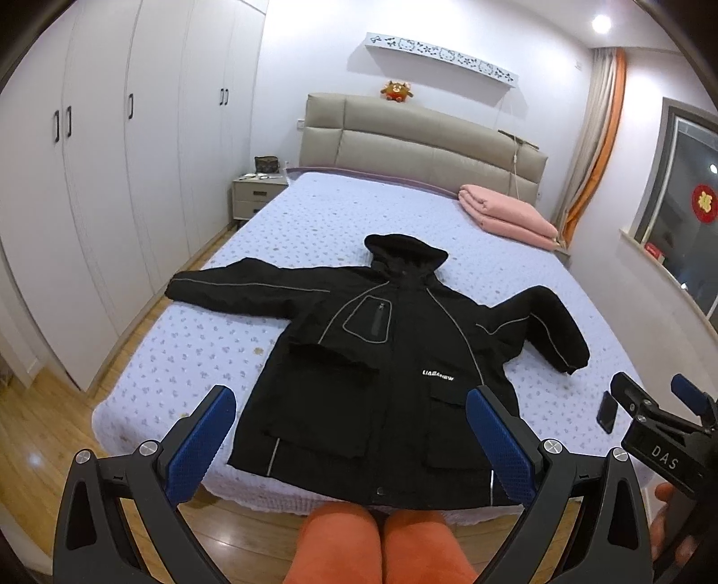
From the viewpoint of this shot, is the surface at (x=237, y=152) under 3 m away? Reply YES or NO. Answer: YES.
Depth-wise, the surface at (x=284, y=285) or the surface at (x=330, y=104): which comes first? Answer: The surface at (x=284, y=285).
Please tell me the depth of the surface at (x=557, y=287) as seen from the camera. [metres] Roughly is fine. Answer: ~1.0 m.
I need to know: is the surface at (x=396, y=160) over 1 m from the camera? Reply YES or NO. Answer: YES.
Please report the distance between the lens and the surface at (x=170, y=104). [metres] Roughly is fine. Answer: ~0.9 m.
